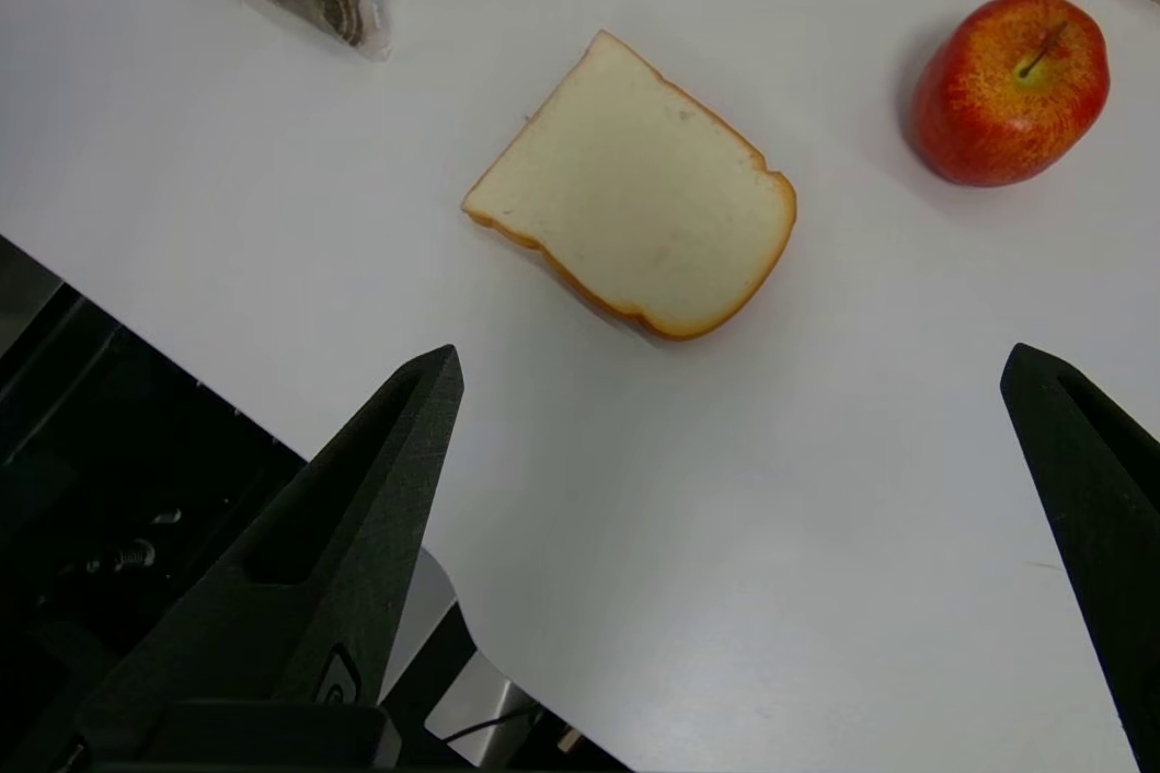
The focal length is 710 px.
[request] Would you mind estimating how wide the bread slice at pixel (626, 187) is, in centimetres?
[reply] 13
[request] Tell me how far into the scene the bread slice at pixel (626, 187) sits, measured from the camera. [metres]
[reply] 0.33
